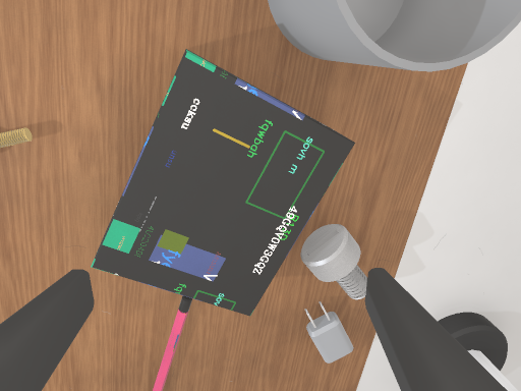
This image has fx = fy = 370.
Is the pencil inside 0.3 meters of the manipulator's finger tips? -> yes
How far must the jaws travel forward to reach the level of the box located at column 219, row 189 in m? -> 0.080
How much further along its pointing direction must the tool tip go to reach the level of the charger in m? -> 0.127
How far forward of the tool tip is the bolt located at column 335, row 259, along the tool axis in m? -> 0.100
